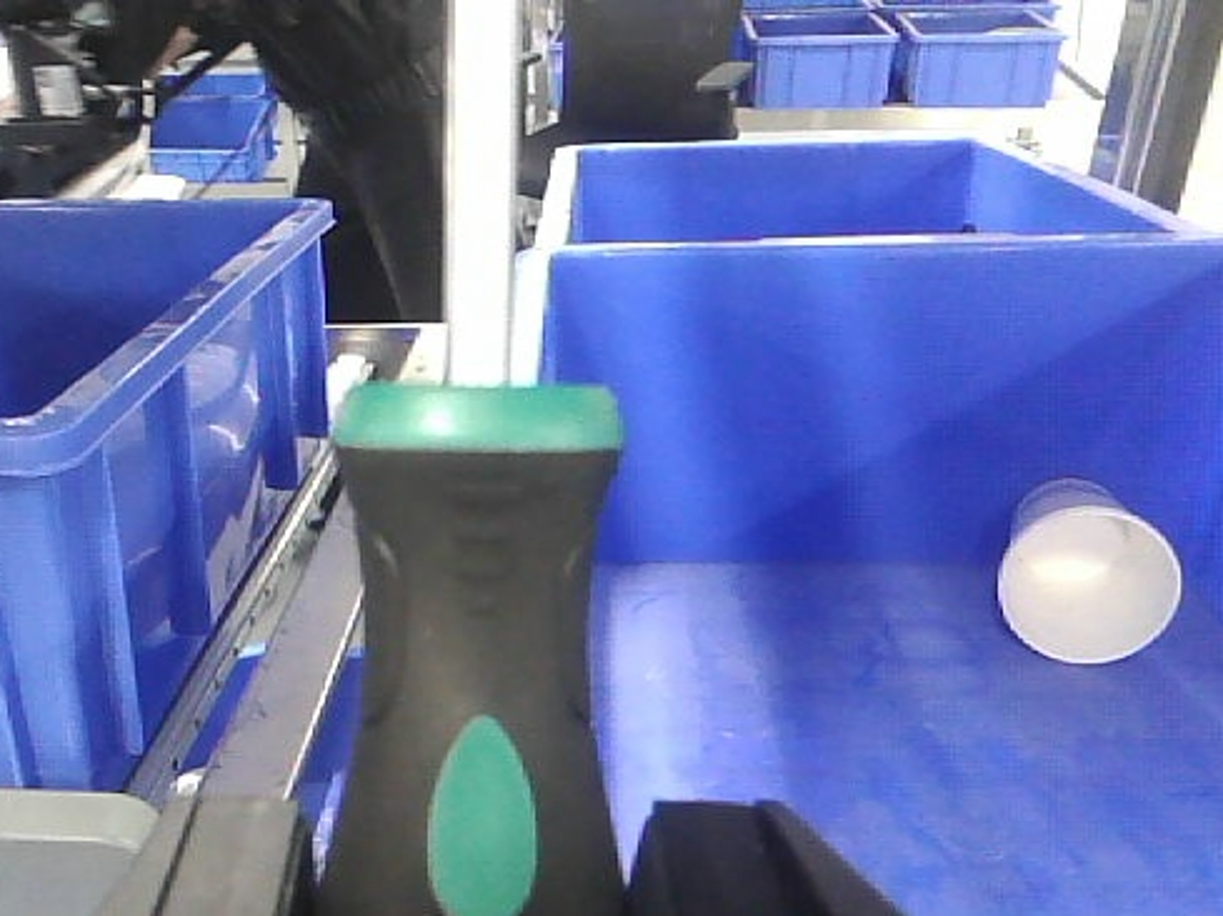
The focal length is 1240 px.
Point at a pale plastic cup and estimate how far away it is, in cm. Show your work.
Pixel: (1091, 571)
Opposite edges: (1013, 531), (1160, 636)
Apparent size = √((1160 - 1013)² + (636 - 531)²) = 181 px
Actual size ≈ 8.0 cm
Distance = focal length · actual size / apparent size = 1240 · 8.0 / 181 = 54.8 cm
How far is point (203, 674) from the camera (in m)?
0.59
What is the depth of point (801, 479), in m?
0.64
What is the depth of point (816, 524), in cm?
64.8
